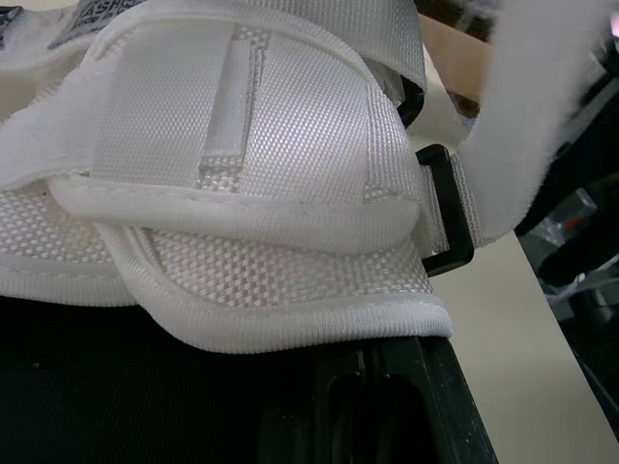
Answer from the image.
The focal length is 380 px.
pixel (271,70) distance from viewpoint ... 6.5 cm
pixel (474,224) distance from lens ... 7.6 cm
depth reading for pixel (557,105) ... 6.7 cm
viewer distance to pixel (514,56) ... 6.7 cm
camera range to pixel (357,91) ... 6.9 cm
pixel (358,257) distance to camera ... 6.1 cm
